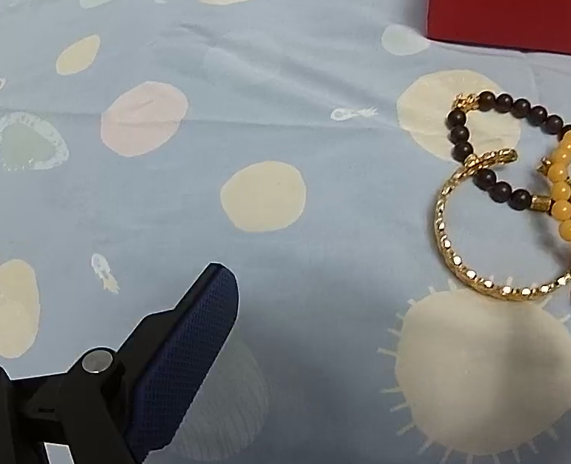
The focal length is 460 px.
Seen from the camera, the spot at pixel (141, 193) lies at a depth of 0.19 meters.
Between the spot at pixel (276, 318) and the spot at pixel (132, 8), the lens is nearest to the spot at pixel (276, 318).
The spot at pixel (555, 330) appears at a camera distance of 0.13 meters.
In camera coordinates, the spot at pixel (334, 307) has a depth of 0.16 meters.
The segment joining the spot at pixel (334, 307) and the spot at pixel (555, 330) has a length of 0.08 meters.
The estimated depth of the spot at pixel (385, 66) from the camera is 0.20 meters.
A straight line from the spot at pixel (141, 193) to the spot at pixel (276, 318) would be 0.08 meters long.
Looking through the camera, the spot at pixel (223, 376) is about 0.15 meters away.
